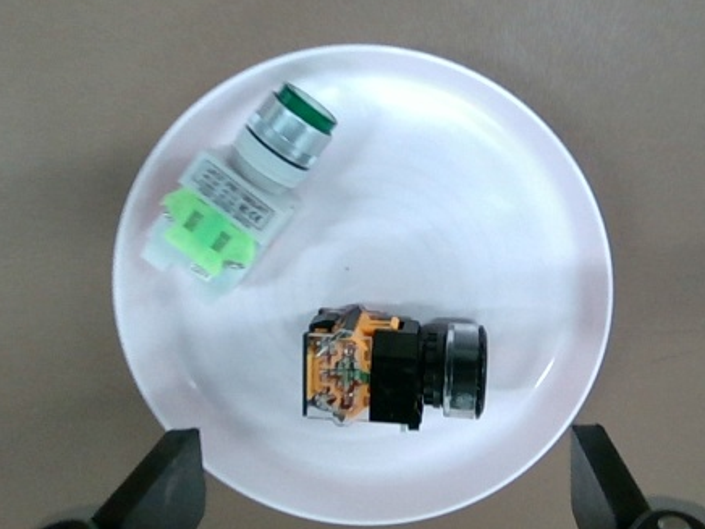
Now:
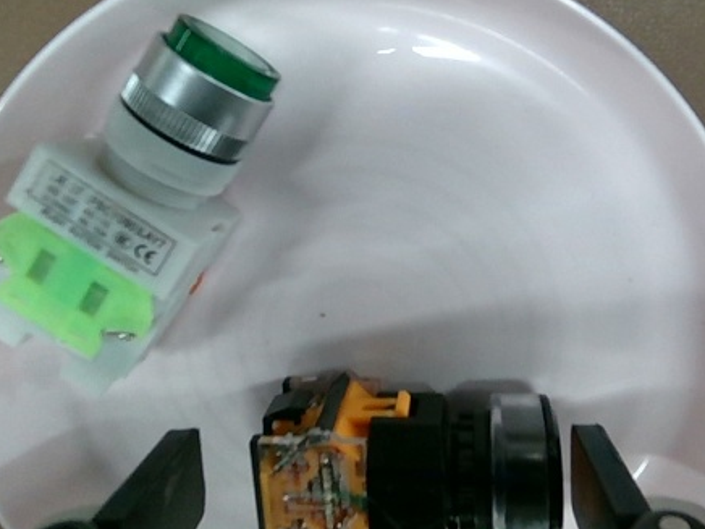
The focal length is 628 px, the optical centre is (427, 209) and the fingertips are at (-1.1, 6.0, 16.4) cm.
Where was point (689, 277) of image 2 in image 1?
[575, 259]
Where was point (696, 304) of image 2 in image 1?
[578, 276]
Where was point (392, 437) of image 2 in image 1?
[387, 337]
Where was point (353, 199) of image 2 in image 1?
[371, 197]
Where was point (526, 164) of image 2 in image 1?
[479, 183]
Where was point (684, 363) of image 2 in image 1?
[569, 312]
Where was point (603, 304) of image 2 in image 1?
[522, 273]
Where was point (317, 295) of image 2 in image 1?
[345, 255]
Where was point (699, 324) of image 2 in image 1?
[579, 288]
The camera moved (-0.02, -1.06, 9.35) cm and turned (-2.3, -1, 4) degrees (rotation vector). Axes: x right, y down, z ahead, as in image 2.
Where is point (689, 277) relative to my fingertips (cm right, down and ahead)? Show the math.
Same point in image 1: (575, 259)
Lens distortion: small
With the camera's turn undone = (575, 259) rotated by (2.3, 1, -4) degrees = (589, 223)
Parallax in x = 589 - 689 = -100 px
Pixels from centre = 589 - 427 = 162 px
Depth = (focal length * move right - pixels from centre * move ahead) / parallax = (628 * (-0.02) - 162 * 9.35) / (-100) = (-12.56 - 1514.7) / (-100) = -1527.26 / (-100) = 15.3 cm
Right of the camera = (x - centre x) * depth / focal length = (689 - 427) * 15.3 / 628 = 6.4 cm
Down from the camera = (y - centre y) * depth / focal length = (277 - 209) * 15.3 / 628 = 1.7 cm
From the fingertips = (right, down, depth) - fingertips = (6.4, 1.7, 15.3) - (-1.1, 6.0, 16.4) = (7.5, -4.3, -1.1) cm
If I closed now, would that point be between the fingertips? no
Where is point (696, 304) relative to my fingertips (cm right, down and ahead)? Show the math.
Same point in image 1: (578, 276)
Lens distortion: small
With the camera's turn undone = (578, 276) rotated by (2.3, 1, -4) degrees = (593, 240)
Parallax in x = 593 - 696 = -103 px
Pixels from centre = 593 - 427 = 166 px
Depth = (focal length * move right - pixels from centre * move ahead) / parallax = (628 * (-0.02) - 166 * 9.35) / (-103) = (-12.56 - 1552.1) / (-103) = -1564.66 / (-103) = 15.2 cm
Right of the camera = (x - centre x) * depth / focal length = (696 - 427) * 15.2 / 628 = 6.5 cm
Down from the camera = (y - centre y) * depth / focal length = (304 - 209) * 15.2 / 628 = 2.3 cm
From the fingertips = (right, down, depth) - fingertips = (6.5, 2.3, 15.2) - (-1.1, 6.0, 16.4) = (7.6, -3.7, -1.2) cm
If I closed now, would that point be between the fingertips? no
